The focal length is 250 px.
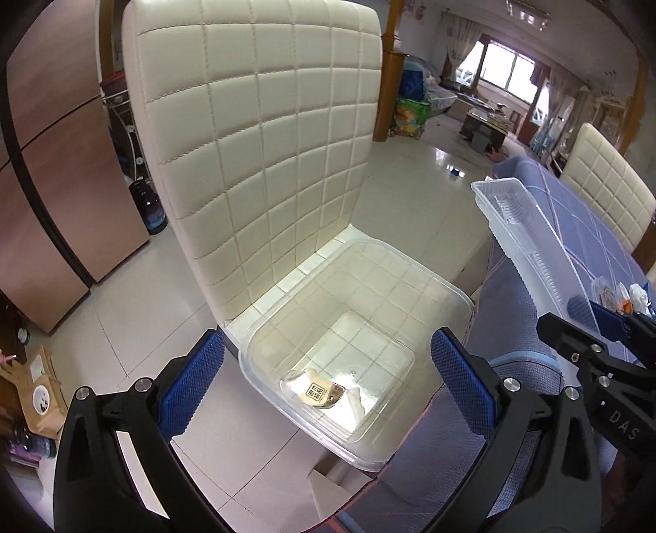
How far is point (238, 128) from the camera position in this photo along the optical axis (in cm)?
23.0

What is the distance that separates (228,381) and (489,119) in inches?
141.80

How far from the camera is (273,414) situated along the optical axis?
2.305ft

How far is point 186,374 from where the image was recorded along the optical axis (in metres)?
0.07

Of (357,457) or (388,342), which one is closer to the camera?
(357,457)

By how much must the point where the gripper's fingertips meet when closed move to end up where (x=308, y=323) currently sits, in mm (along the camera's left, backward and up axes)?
(33, -313, -73)

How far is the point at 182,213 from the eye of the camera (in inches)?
8.95

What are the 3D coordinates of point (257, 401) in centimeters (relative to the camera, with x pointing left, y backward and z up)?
(23.0, -72.3, -45.3)

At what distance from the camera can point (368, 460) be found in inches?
7.14

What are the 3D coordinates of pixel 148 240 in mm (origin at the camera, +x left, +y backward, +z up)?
(941, -1089, 121)

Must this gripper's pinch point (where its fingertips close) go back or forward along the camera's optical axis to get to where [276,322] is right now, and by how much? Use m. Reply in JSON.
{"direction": "forward", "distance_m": 0.158}

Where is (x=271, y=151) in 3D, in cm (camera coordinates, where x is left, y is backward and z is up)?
(7.0, -28.9, 14.0)

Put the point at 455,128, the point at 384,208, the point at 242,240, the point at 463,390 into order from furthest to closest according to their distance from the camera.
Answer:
the point at 455,128
the point at 384,208
the point at 242,240
the point at 463,390

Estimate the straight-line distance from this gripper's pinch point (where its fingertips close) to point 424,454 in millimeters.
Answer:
127

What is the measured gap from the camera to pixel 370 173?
1666 mm

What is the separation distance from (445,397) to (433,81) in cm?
535.2

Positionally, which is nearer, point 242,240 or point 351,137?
point 242,240

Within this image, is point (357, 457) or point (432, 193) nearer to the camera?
point (357, 457)

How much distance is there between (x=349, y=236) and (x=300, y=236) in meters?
0.17

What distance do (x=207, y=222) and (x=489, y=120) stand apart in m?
3.45

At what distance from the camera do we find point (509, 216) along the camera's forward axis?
166mm

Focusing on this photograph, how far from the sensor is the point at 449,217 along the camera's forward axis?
4.865 feet

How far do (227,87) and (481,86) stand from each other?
6.12 metres

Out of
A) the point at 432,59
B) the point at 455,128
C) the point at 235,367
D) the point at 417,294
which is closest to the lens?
the point at 417,294

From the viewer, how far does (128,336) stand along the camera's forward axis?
2.538 feet

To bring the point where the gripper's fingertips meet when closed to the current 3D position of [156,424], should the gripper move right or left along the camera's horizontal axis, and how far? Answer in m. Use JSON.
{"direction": "left", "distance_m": 0.046}

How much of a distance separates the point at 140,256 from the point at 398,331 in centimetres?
123.3
